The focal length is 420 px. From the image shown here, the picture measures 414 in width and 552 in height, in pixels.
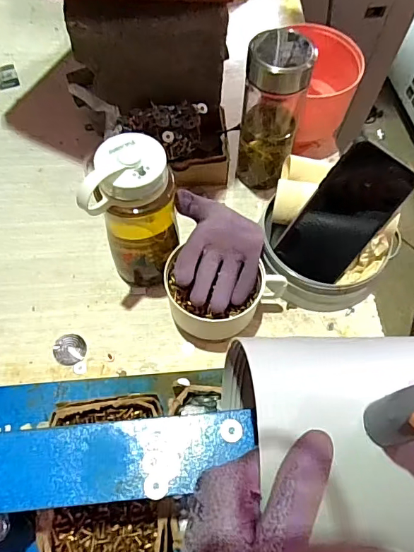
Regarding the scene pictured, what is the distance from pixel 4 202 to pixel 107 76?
21.8cm

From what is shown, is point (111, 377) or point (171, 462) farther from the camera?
point (111, 377)

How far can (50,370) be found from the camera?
0.483 meters

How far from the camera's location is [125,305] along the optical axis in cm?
52.2

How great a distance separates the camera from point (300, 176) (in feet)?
1.715

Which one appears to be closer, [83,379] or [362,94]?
[83,379]

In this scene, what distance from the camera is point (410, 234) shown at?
4.562ft

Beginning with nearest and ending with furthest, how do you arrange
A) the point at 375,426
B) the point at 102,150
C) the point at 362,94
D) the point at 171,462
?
the point at 375,426, the point at 171,462, the point at 102,150, the point at 362,94

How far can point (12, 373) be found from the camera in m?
0.482

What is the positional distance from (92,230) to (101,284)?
81mm

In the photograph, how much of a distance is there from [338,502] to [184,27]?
513 millimetres

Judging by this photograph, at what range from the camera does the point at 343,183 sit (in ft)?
2.398

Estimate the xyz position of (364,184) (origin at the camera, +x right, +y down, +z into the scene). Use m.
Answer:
(0.267, -0.155, 0.721)

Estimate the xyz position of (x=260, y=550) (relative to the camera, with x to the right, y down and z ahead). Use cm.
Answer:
(2.5, 12.9, 20.0)

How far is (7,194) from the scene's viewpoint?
0.582 meters

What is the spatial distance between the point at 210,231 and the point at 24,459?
0.926 feet

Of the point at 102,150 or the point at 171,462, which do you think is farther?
the point at 102,150

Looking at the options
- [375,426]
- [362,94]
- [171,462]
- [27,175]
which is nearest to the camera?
[375,426]

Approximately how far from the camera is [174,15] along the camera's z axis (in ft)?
1.635

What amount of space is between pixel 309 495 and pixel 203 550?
5.8 cm

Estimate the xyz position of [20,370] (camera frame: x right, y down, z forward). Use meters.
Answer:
(-0.212, 0.107, 0.483)

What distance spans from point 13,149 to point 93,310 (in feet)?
0.954

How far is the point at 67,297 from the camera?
52.8 cm
